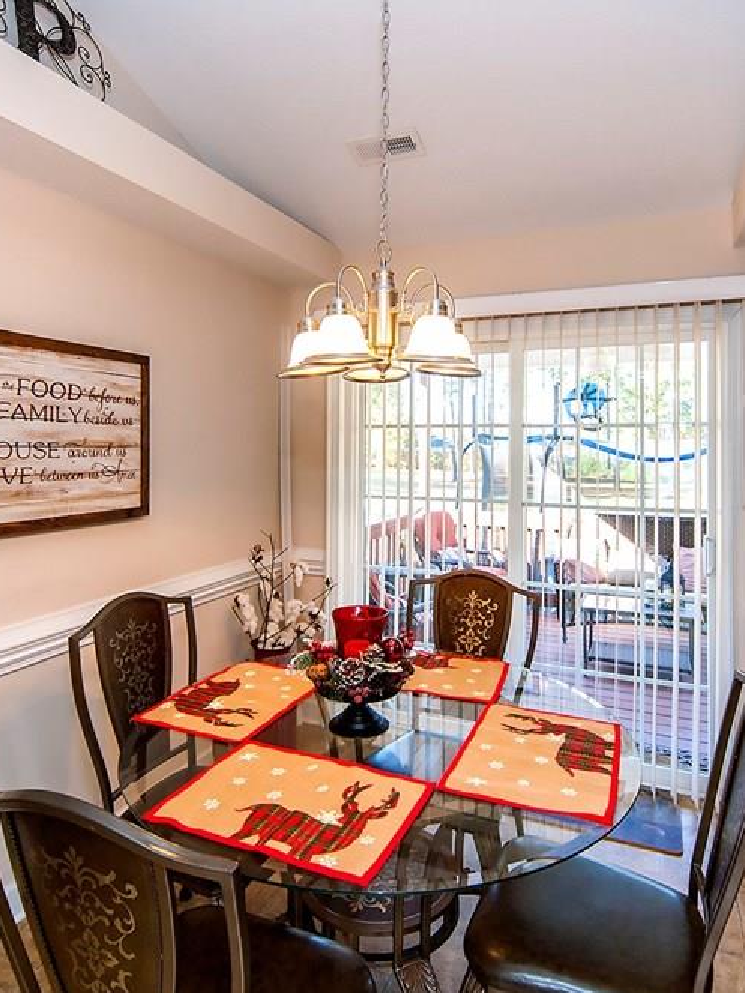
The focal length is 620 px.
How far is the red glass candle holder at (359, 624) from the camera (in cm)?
157.0
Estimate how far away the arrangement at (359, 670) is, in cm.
157.7
